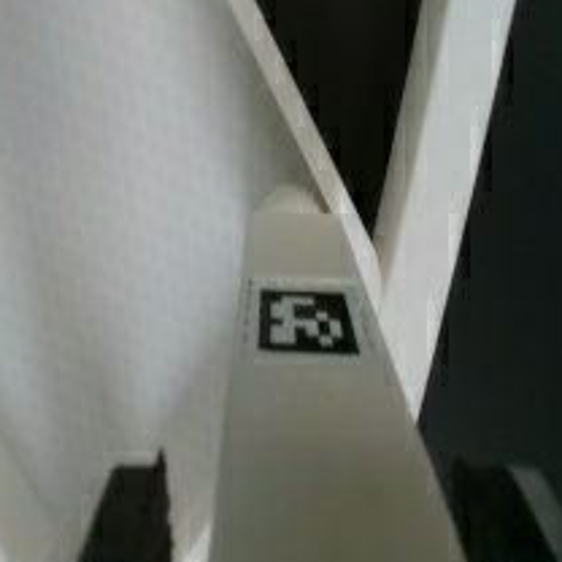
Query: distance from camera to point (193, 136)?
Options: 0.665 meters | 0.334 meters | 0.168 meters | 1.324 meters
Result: 0.168 meters
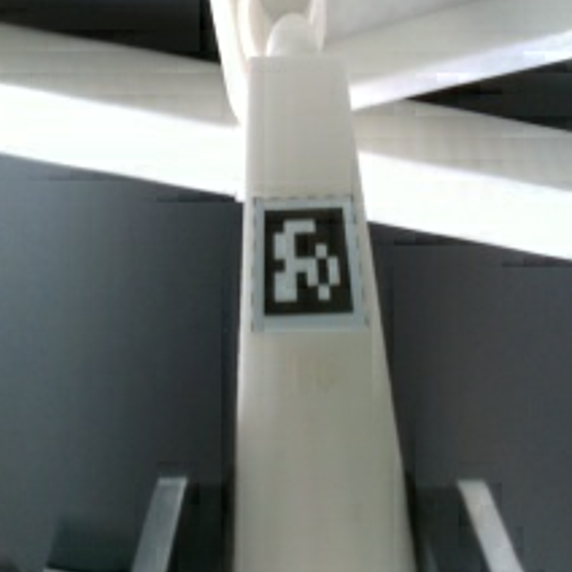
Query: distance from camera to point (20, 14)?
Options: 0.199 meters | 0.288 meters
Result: 0.199 meters
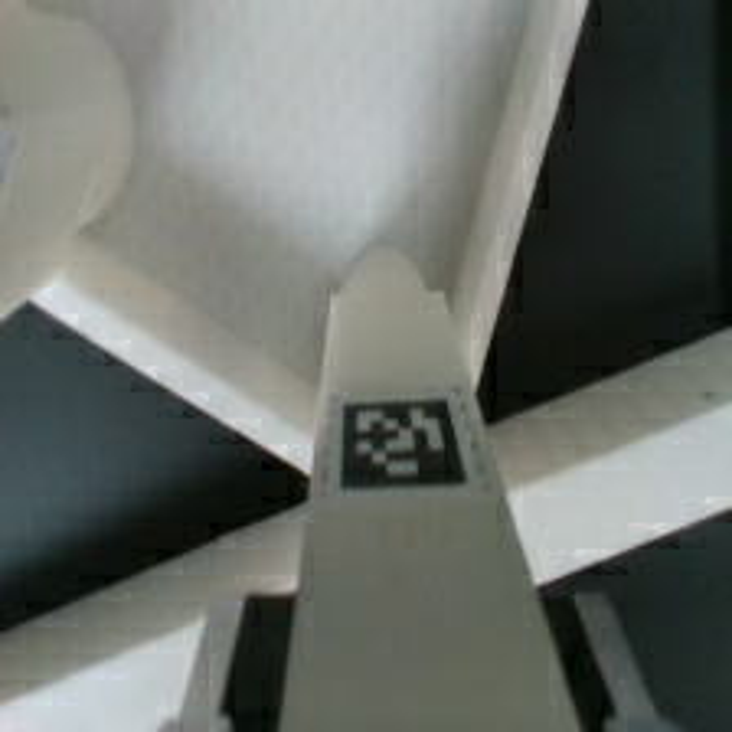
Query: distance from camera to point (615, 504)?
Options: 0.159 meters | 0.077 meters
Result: 0.159 meters
